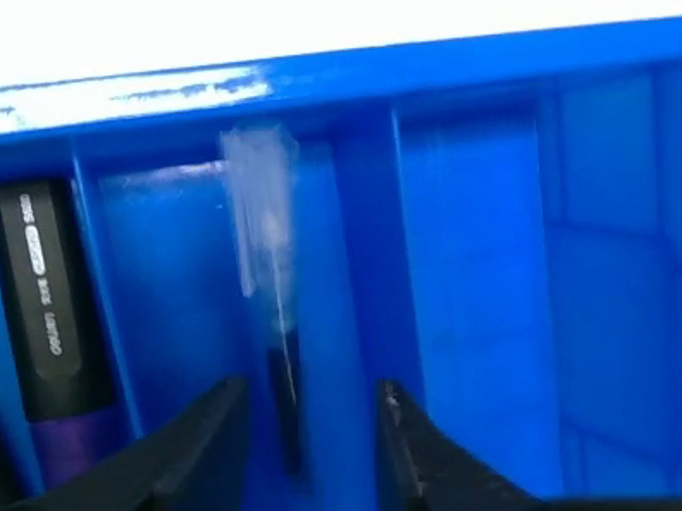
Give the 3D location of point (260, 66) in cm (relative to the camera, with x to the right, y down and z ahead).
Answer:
(-1.8, -4.1, 15.2)

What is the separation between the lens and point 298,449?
0.777 feet

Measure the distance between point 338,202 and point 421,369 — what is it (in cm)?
7.3

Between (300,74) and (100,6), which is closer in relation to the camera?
(300,74)

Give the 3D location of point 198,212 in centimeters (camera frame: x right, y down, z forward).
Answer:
(-4.8, -1.4, 22.9)

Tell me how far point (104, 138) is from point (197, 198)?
72 millimetres

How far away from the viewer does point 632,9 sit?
277 mm

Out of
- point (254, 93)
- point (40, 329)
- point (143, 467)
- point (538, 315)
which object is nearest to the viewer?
point (143, 467)

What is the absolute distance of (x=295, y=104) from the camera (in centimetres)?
15.6

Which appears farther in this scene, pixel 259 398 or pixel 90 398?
pixel 259 398

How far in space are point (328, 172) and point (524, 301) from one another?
0.312 ft

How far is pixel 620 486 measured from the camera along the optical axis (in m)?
0.247

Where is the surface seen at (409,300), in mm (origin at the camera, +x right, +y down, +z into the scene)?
(20, 13, 198)

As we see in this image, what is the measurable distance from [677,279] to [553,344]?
0.250 feet

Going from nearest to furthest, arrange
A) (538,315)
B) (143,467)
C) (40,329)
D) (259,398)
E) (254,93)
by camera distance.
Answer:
(143,467) → (254,93) → (40,329) → (259,398) → (538,315)

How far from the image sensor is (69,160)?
0.181 metres

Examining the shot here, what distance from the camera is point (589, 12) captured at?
27.2cm

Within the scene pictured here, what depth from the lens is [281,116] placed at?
0.575 feet

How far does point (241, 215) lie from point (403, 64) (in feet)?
0.273

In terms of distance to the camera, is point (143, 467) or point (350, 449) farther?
point (350, 449)

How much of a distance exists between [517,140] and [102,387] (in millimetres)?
174

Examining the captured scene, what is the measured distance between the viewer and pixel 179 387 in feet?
0.758

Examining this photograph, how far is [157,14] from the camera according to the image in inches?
8.85
